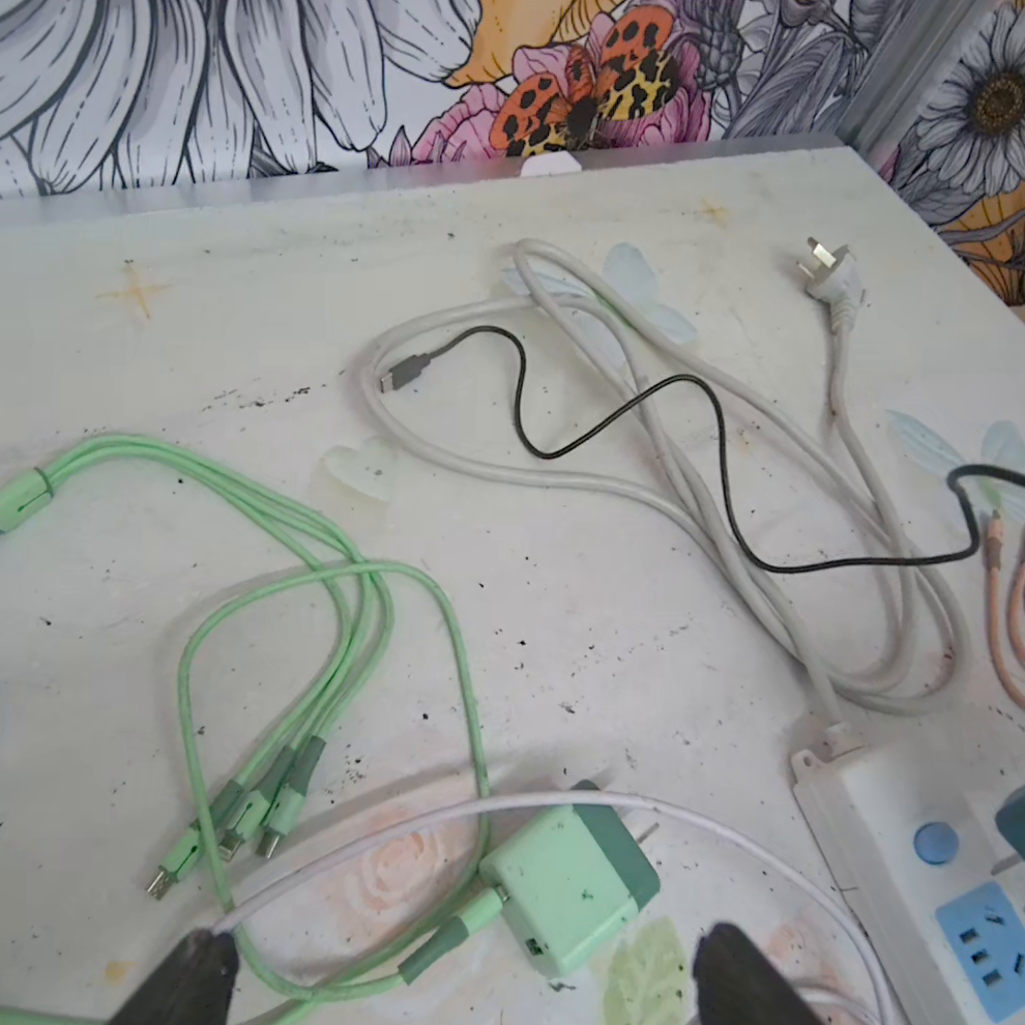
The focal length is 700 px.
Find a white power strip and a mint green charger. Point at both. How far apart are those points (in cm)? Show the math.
White power strip: at (884, 815), depth ≈ 25.6 cm
Mint green charger: at (567, 880), depth ≈ 22.1 cm
Offset across the image ≈ 12.2 cm
Depth offset = 25.6 - 22.1 = 3.5 cm
Distance = √(offset across the image² + depth offset²) = √(12.2² + 3.5²) = 12.7 cm
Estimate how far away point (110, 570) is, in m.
0.261
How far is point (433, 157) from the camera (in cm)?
46.4
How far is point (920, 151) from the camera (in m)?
0.610
